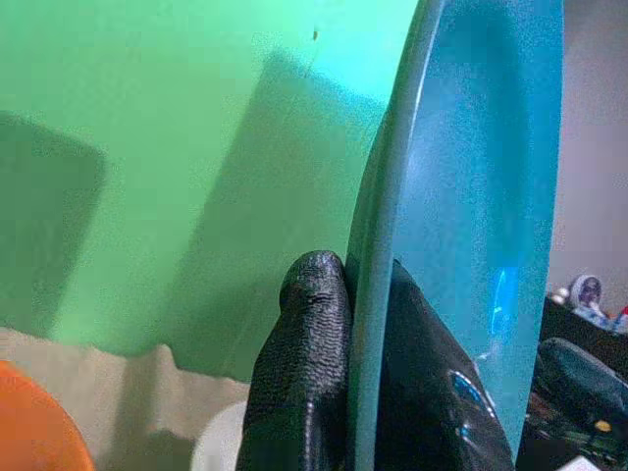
depth to pixel (166,51) (centimeters) ... 32.0
deeper object, pixel (47,59) vs pixel (232,213) ... pixel (232,213)
distance between pixel (232,213) and pixel (324,284) (centimeters) ... 32.3
pixel (246,44) compared to pixel (487,137), nearer ... pixel (487,137)
measured depth of pixel (240,57) (centimeters) ... 34.0
